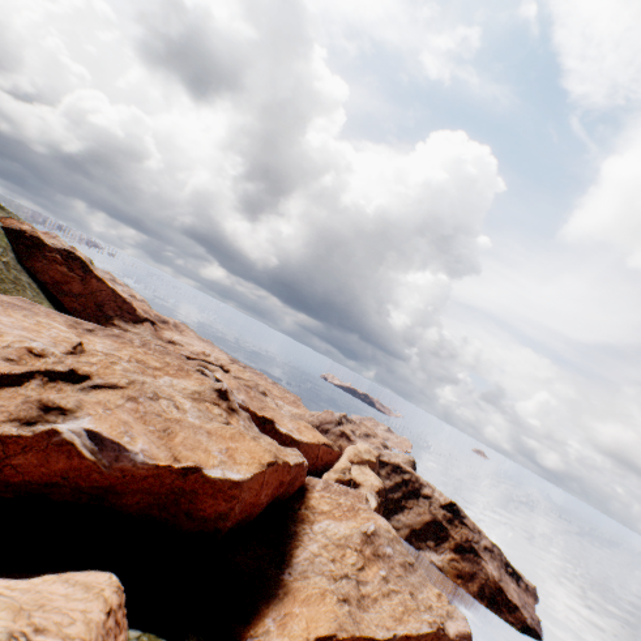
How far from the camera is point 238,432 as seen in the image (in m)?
47.1

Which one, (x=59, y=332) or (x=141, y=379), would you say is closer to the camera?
(x=141, y=379)

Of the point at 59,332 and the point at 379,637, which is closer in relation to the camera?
the point at 379,637

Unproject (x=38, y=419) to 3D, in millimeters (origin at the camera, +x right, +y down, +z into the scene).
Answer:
(-19288, 6741, 31321)

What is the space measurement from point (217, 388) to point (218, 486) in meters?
23.3

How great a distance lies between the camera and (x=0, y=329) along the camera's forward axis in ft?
141

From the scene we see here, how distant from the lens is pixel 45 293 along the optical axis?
6497cm

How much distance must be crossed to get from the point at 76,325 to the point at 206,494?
1282 inches

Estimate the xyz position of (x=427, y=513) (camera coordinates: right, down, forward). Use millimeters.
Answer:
(19873, 35021, 77170)

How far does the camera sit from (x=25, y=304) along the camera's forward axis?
5301cm

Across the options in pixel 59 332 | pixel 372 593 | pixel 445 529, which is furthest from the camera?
pixel 445 529

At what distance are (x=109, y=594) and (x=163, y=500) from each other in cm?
1098

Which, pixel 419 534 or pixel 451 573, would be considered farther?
pixel 419 534

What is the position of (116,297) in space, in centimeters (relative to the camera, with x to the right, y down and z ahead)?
(-3470, -428, 7544)

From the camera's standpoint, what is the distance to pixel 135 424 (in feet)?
124

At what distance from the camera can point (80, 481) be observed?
31.9 meters

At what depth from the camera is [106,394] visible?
1575 inches

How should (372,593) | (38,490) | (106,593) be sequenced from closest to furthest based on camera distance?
(106,593)
(38,490)
(372,593)

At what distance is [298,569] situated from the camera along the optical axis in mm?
43215

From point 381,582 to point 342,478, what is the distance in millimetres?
24109

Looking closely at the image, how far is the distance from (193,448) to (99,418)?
9.74 meters

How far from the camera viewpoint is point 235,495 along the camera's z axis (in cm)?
3932

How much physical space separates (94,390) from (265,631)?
25.0m
